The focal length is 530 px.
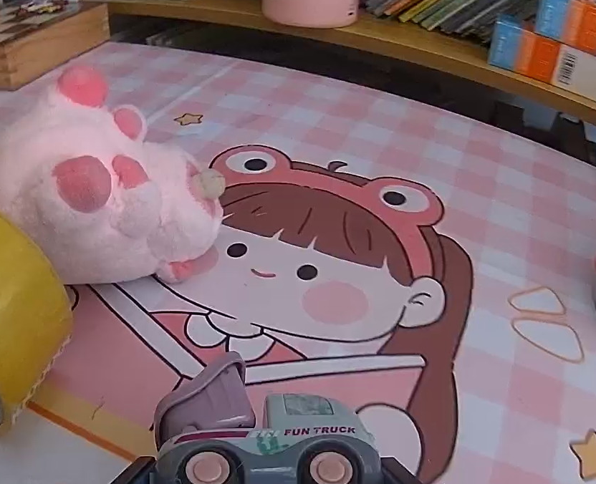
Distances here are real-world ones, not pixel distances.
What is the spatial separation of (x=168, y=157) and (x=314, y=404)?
0.432 feet

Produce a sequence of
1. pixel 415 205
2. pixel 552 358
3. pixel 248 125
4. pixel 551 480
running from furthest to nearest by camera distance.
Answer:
1. pixel 248 125
2. pixel 415 205
3. pixel 552 358
4. pixel 551 480

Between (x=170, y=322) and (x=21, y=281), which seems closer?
(x=21, y=281)

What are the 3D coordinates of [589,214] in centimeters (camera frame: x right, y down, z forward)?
(19.6, -2.6, 32.4)

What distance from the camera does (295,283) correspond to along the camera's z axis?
9.73 inches

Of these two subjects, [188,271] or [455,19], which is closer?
[188,271]

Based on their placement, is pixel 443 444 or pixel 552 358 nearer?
pixel 443 444

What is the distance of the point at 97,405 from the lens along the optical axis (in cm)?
18.7

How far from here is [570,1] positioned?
1.173ft

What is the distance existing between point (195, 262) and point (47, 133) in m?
0.099

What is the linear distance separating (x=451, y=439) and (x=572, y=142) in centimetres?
44.4

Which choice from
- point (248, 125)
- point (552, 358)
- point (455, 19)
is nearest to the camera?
point (552, 358)

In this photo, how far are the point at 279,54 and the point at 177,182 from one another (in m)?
0.335

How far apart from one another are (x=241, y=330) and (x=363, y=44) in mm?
317

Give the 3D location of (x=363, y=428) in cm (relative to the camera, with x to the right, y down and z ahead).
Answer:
(1.6, 4.3, 11.7)

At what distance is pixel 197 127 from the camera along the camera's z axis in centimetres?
36.4

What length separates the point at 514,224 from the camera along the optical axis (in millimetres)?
303

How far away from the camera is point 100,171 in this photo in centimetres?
17.4

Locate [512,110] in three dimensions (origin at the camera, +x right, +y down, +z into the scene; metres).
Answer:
(0.265, -0.172, 0.619)

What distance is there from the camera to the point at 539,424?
0.195 metres

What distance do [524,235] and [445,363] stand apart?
120mm

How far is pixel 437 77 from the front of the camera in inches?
21.94

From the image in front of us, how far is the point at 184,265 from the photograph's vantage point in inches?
9.49
